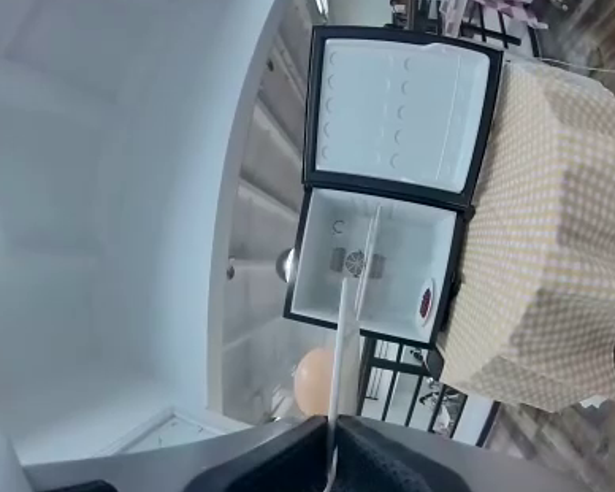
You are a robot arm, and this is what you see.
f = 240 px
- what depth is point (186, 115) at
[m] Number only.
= 1.92
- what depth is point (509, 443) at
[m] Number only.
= 0.77
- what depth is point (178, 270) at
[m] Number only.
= 1.80
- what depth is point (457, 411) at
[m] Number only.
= 1.23
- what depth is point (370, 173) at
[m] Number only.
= 0.61
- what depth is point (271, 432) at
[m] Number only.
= 0.08
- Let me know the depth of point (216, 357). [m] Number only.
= 1.77
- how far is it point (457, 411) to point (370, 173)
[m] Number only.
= 1.71
